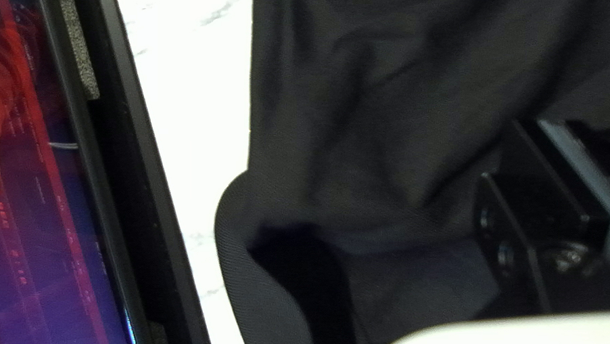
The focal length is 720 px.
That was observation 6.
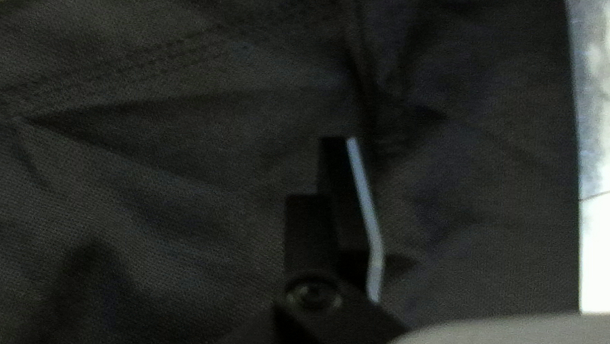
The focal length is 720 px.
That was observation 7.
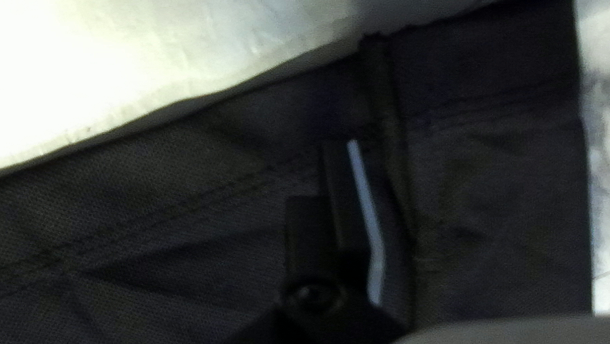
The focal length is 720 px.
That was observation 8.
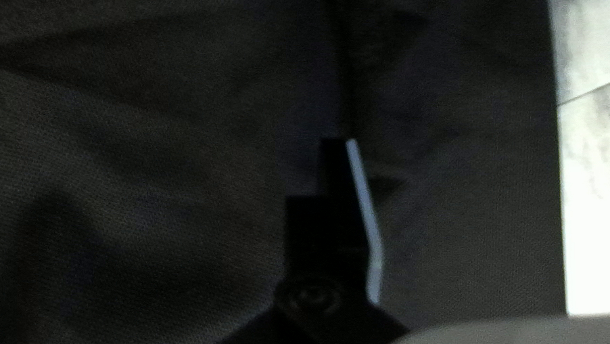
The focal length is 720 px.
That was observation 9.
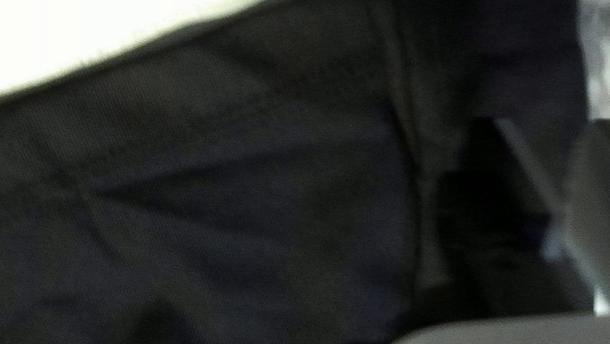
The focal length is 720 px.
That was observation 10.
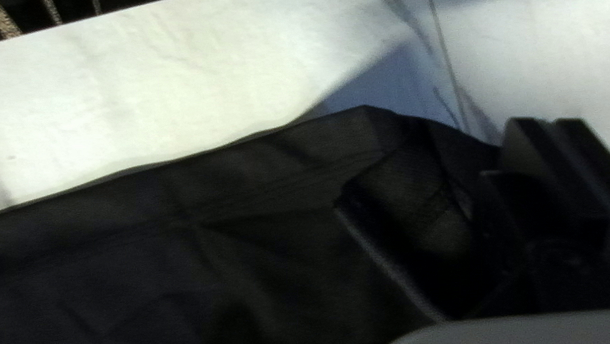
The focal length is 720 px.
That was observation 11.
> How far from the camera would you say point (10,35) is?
About 10.3 inches.
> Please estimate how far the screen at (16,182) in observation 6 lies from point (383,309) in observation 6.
About 7.6 inches.
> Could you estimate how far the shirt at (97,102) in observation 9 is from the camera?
About 5.7 inches.
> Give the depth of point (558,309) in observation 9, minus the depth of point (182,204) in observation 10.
1.5 inches.
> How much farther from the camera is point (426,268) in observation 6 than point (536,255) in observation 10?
6.6 inches.
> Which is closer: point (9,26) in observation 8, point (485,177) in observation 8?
Point (9,26) in observation 8.
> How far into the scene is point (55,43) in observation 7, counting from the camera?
About 6.0 inches.
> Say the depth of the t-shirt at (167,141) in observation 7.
About 6.5 inches.
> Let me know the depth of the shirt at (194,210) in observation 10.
About 6.7 inches.
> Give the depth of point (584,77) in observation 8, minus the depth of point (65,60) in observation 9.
1.9 inches.
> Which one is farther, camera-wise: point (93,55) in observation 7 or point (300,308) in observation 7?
Point (93,55) in observation 7.
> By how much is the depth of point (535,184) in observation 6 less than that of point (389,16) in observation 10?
1.2 inches.
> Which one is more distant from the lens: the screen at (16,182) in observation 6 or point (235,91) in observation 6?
The screen at (16,182) in observation 6.
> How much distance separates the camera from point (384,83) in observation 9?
About 6.3 inches.
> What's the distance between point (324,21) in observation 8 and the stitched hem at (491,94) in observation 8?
About 1.7 inches.
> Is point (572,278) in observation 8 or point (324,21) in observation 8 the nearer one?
Point (324,21) in observation 8.
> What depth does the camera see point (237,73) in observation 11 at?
About 10.9 inches.
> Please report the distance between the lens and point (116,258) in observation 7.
About 6.7 inches.
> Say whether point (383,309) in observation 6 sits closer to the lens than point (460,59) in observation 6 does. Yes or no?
No.
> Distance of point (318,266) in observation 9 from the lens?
About 4.6 inches.
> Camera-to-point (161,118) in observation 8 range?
About 6.1 inches.
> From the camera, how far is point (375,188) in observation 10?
About 7.2 inches.
